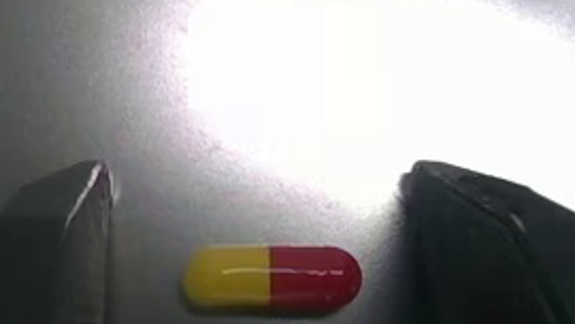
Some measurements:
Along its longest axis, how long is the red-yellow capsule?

0.8 inches

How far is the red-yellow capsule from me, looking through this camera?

3.9 inches

